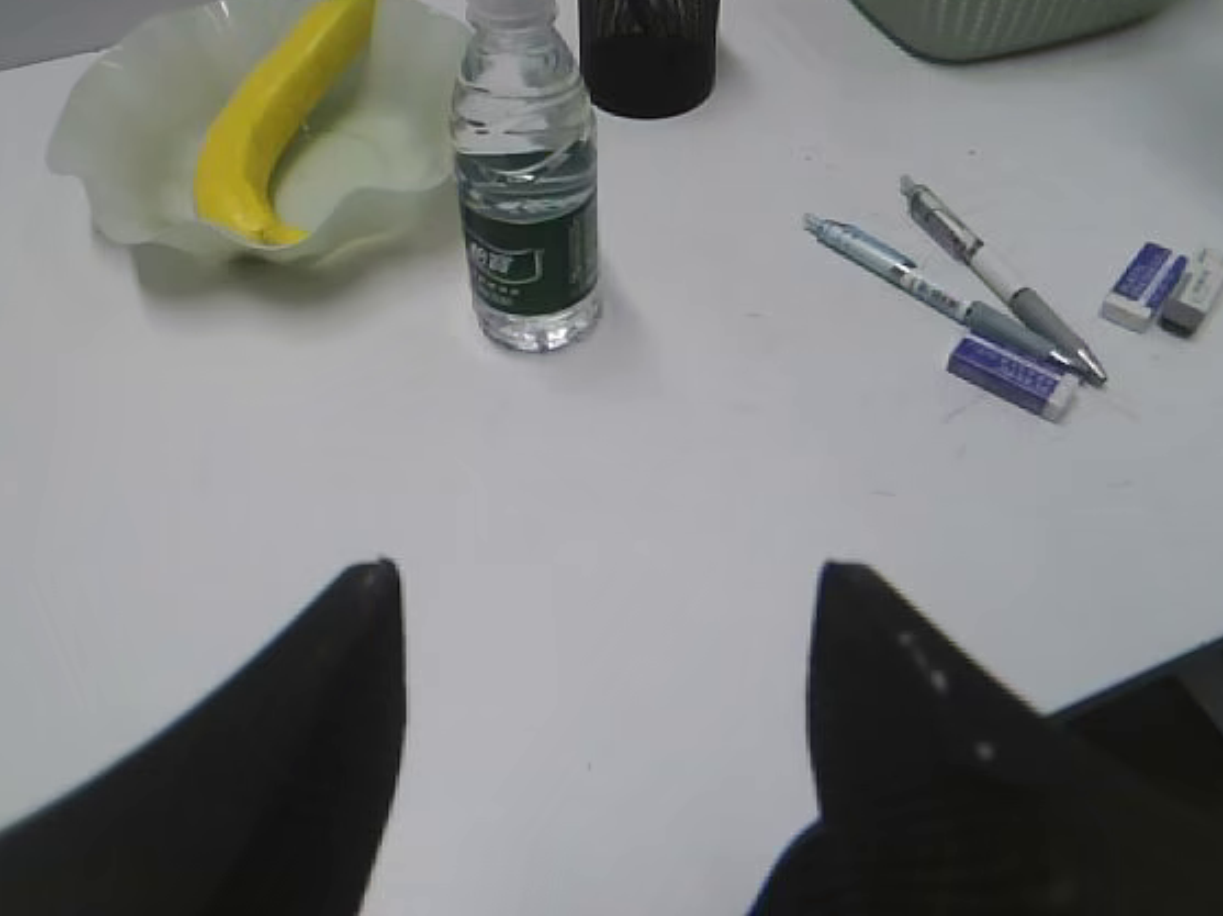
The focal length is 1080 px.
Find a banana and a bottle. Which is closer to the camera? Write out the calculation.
Banana: pixel (251, 135), depth ≈ 54.3 cm
Bottle: pixel (523, 115), depth ≈ 39.8 cm
Compare the depths: 39.8 < 54.3
Answer: bottle
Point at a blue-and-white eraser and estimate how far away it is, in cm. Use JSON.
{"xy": [986, 365], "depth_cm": 45.7}
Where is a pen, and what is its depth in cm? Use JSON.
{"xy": [927, 211], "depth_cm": 53.1}
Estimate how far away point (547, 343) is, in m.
0.479
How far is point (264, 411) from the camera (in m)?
0.466
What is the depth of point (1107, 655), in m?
0.381
